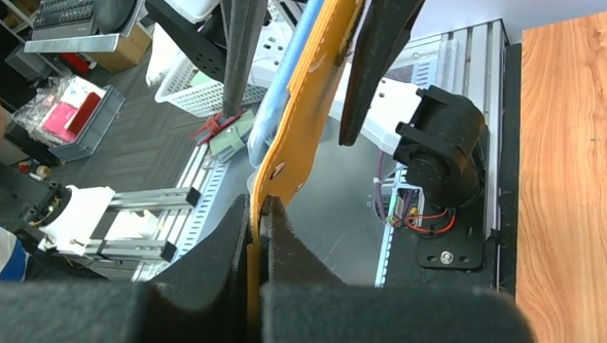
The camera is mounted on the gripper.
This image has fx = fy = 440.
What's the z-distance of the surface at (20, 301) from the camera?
0.032 meters
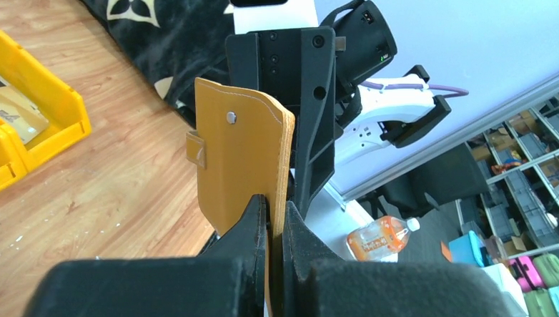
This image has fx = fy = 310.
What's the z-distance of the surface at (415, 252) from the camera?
3.111 meters
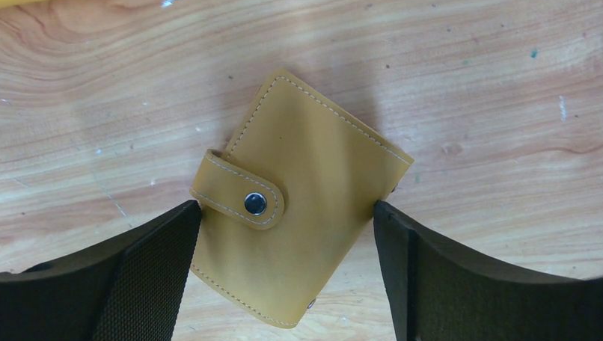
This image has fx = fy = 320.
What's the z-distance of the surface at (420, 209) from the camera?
0.159 meters
